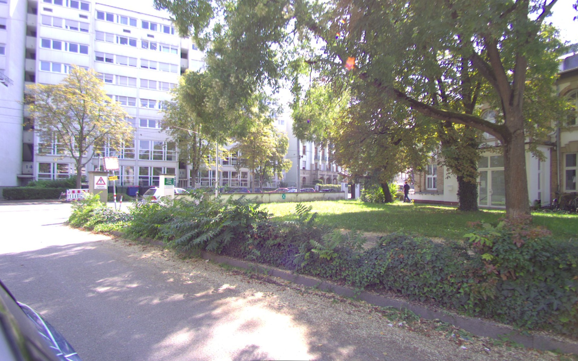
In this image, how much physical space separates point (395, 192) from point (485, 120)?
1616cm

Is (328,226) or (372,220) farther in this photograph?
(372,220)

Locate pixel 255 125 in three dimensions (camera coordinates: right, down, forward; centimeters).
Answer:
(-114, -206, 1173)

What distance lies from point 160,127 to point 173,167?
7097 millimetres

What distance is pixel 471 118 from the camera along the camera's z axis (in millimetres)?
8022

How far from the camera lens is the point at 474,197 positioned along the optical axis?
47.2ft

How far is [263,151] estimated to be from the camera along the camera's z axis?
87.8 feet

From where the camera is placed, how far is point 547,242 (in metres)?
5.96

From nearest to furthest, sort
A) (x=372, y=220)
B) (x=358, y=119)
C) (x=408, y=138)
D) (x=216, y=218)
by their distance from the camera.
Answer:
(x=216, y=218)
(x=372, y=220)
(x=408, y=138)
(x=358, y=119)

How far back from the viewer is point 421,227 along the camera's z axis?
8.51 m

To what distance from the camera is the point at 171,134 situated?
40.8 metres

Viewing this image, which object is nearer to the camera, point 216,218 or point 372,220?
point 216,218

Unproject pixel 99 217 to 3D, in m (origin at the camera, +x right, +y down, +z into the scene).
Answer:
(-5.71, 1.16, 9.27)

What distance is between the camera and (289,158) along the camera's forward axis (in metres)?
67.8

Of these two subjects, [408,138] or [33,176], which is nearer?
[408,138]

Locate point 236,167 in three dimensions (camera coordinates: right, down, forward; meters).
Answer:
(-7.63, -1.90, 47.77)

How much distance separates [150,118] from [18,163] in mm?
15899

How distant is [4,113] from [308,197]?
33852 millimetres

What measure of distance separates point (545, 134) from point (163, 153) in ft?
140

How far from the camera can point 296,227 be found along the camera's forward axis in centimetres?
937

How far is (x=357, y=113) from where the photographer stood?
13.9 metres

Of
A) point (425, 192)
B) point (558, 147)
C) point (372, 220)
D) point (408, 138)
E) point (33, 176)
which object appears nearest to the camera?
point (372, 220)

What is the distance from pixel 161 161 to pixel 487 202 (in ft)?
131
